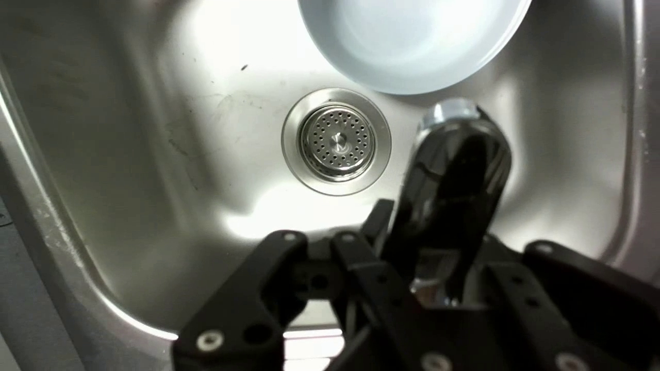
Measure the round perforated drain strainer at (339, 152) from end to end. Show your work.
Physical size: about 8.0 cm
Endpoints: (328, 106), (346, 179)
Size in the image = sqrt((346 - 328)^2 + (179 - 106)^2) = 75 px
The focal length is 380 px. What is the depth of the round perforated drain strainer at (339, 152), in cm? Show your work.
Distance from the camera = focal length * physical size / size in the image = 380 * 8.0 / 75 = 40.5 cm
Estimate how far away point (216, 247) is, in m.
0.437
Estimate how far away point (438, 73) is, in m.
0.331
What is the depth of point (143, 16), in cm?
38.4
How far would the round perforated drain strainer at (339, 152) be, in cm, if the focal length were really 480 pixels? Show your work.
Distance from the camera = focal length * physical size / size in the image = 480 * 8.0 / 75 = 51.2 cm
